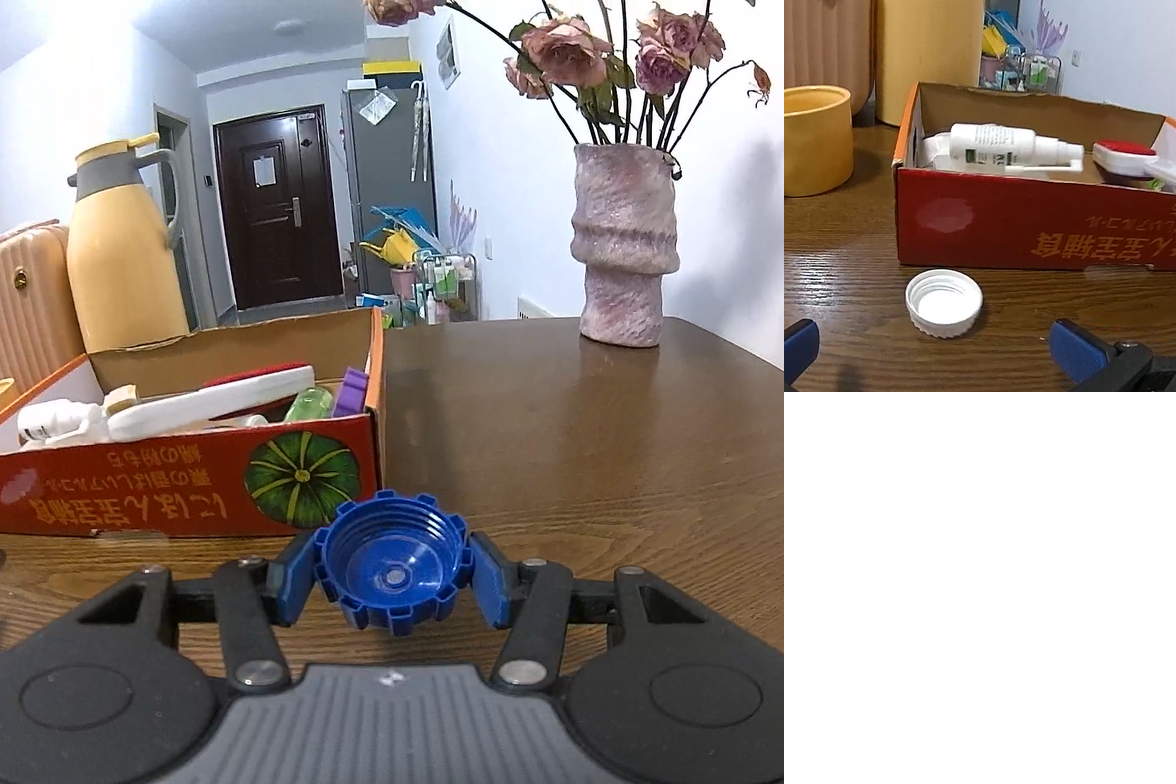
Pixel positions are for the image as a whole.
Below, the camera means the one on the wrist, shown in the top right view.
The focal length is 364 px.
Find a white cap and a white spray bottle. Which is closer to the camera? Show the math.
White cap: at (944, 305), depth: about 19.1 cm
White spray bottle: at (1000, 142), depth: about 24.1 cm
Comparison: 19.1 < 24.1
Closer: white cap
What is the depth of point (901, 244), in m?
0.223
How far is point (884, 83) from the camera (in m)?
0.420
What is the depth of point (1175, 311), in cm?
20.7
